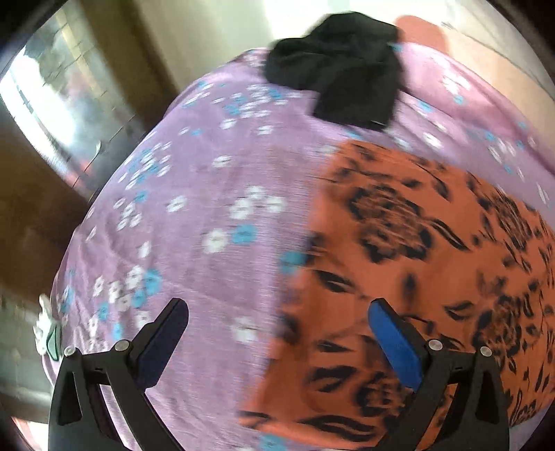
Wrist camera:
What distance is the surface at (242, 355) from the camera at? 14.3 centimeters
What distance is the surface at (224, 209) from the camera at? 21.9 centimeters
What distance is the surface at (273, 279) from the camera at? 17.2 centimeters
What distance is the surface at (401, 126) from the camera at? 23.9 centimeters
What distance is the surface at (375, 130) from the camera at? 24.2 centimeters
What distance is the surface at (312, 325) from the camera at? 12.3 centimeters
